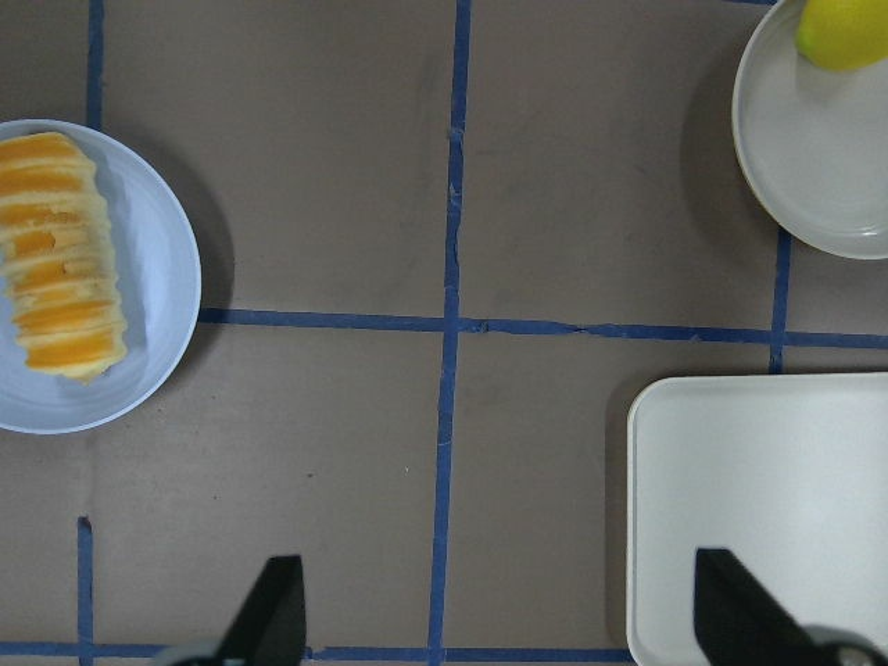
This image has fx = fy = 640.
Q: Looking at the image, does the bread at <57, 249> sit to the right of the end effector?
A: Nope
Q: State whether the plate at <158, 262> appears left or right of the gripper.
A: Left
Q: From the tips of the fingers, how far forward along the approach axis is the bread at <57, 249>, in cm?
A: 23.8 cm
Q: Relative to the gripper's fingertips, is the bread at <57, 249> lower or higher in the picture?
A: Higher
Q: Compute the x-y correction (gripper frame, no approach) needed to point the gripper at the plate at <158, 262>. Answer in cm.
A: 20.9 cm left, 7.8 cm up
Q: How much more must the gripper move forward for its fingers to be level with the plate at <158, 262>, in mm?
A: 282 mm
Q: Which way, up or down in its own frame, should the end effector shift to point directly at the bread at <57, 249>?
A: Up
